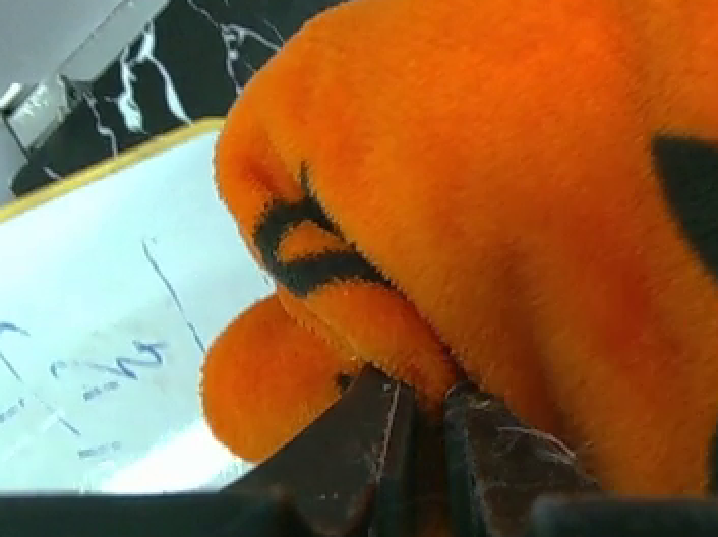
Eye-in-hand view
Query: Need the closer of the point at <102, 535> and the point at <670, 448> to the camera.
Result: The point at <102, 535>.
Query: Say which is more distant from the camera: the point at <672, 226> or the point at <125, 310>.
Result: The point at <125, 310>.
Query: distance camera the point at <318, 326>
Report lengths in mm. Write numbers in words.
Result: One hundred thirty millimetres.
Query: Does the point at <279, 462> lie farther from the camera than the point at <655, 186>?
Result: No.
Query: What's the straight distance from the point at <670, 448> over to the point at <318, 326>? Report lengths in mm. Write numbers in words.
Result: Fifty-seven millimetres.
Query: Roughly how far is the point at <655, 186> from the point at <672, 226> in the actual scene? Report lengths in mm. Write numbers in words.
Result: Six millimetres.
